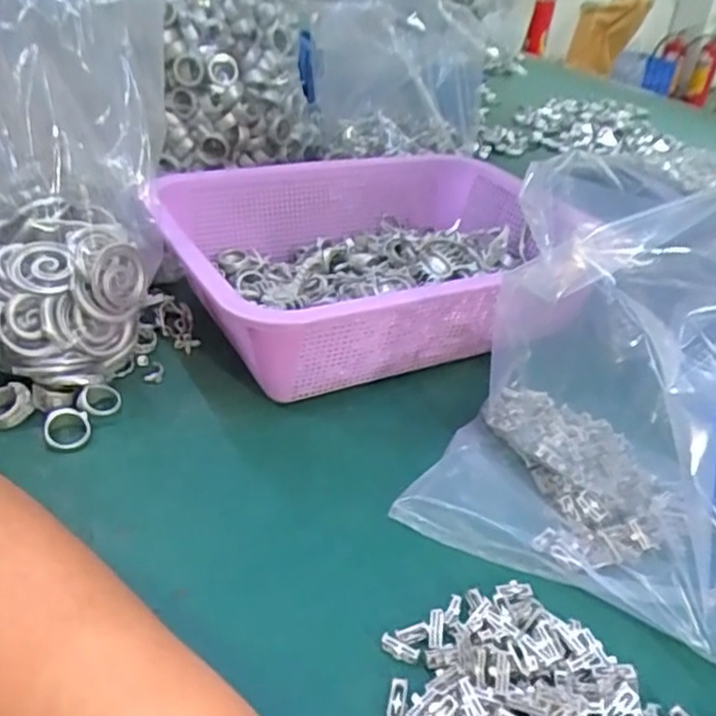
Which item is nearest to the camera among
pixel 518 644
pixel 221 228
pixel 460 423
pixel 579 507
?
pixel 518 644

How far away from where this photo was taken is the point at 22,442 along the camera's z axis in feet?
1.20

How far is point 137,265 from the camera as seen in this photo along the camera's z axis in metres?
0.39

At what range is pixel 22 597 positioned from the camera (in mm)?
218

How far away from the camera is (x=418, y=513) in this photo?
0.34 metres

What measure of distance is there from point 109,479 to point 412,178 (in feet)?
1.20

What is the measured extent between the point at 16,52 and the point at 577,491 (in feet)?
1.16

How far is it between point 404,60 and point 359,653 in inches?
21.11

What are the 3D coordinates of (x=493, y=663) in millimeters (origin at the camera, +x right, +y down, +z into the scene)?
(54, 121, 272)

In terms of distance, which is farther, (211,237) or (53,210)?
(211,237)

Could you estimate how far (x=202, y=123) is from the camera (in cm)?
58.7

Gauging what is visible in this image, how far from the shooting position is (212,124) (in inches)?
23.20

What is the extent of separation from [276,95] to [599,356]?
0.37 meters

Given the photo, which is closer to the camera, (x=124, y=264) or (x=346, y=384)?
(x=124, y=264)

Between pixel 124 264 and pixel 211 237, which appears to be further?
pixel 211 237

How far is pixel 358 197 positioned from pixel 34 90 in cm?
28.5

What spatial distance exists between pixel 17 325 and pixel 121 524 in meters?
0.13

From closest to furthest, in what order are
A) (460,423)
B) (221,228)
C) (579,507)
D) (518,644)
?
(518,644) < (579,507) < (460,423) < (221,228)

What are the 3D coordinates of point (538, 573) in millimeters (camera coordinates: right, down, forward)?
(86, 103, 327)

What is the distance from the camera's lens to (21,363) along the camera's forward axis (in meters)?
0.38

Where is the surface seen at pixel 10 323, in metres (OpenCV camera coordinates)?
(-0.187, -0.018, 0.369)

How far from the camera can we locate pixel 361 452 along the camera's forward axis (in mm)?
392

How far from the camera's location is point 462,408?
423 millimetres
